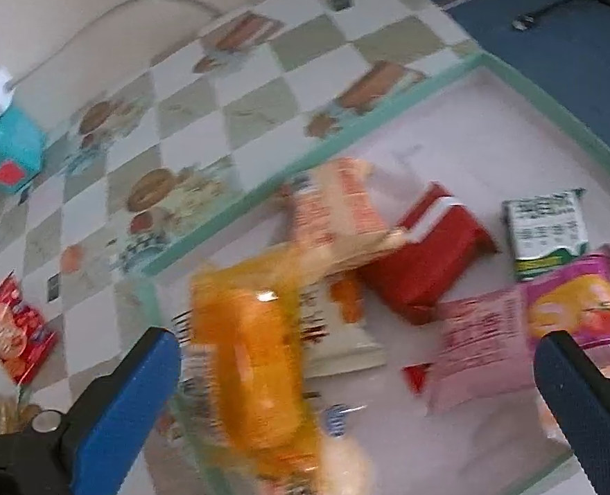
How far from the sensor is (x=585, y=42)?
26.2cm

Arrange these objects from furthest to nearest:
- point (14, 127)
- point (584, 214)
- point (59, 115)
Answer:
point (59, 115), point (14, 127), point (584, 214)

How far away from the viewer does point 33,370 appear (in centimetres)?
31.3

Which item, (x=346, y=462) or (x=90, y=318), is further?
(x=90, y=318)

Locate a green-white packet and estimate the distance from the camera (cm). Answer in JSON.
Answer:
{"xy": [544, 228], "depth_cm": 19.7}

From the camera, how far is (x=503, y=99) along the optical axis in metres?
0.263

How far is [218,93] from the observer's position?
372 millimetres

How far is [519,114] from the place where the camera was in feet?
0.839

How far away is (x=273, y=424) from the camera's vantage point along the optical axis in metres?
0.169

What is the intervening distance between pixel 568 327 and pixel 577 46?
260mm

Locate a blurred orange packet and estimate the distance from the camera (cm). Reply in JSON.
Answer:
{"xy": [256, 376], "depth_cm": 17.2}

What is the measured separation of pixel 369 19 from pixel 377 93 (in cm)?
10.0

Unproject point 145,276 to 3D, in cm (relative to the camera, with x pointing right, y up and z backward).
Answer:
(-10.9, -2.1, -27.8)

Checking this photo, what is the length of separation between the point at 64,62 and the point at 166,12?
0.450 feet

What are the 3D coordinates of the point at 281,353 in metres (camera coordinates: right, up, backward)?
(-0.010, -0.046, -0.179)

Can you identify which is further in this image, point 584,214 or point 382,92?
point 382,92

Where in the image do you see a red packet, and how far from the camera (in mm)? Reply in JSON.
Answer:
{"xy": [430, 252], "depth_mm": 212}

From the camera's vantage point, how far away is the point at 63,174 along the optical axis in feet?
1.369

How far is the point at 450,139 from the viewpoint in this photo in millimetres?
267

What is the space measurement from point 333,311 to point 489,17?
0.927 feet
